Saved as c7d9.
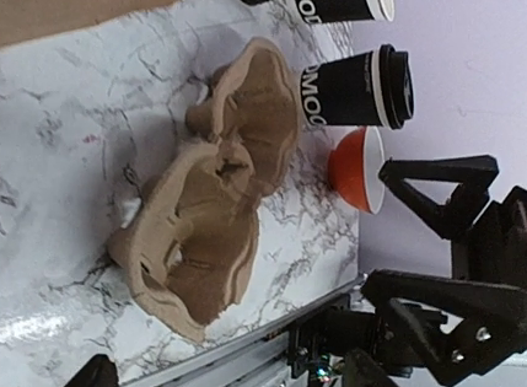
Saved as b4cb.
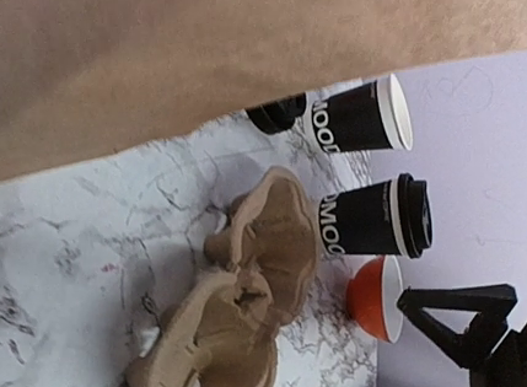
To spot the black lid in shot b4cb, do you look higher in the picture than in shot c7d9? No
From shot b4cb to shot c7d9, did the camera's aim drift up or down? Down
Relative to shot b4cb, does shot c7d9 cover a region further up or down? Down
